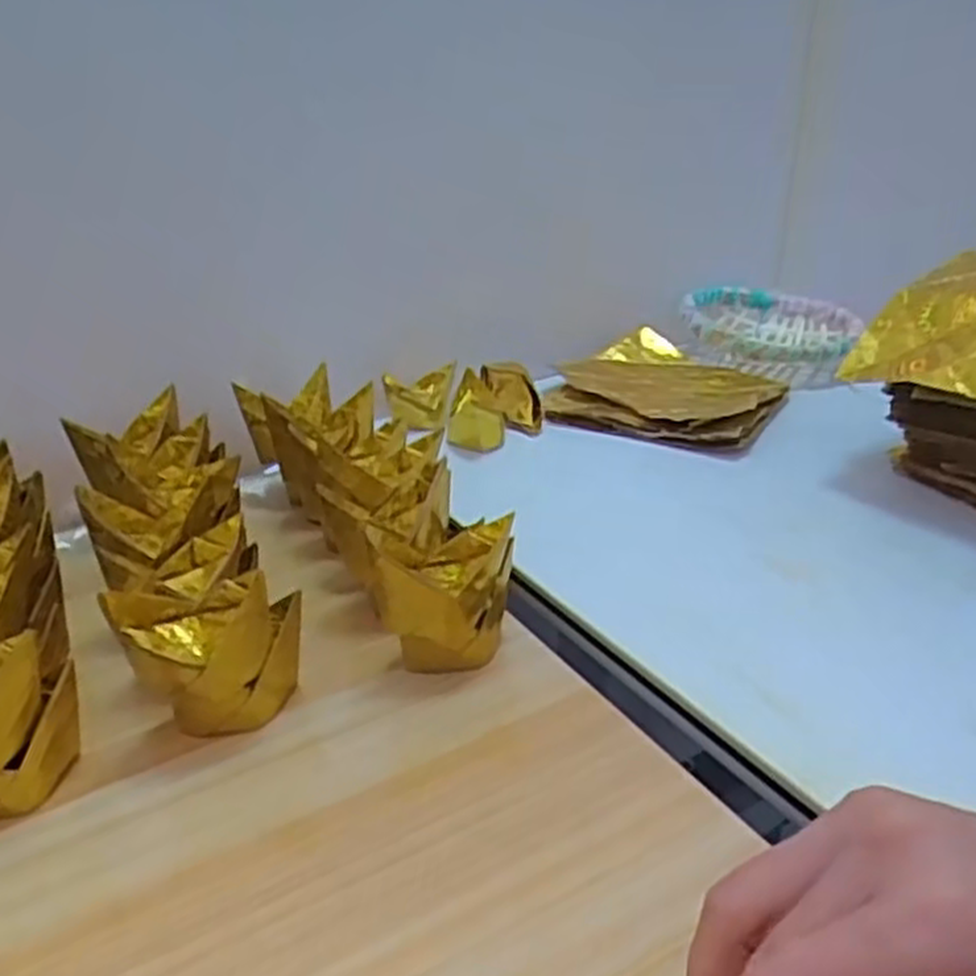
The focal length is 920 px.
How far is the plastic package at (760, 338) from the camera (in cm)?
67.5
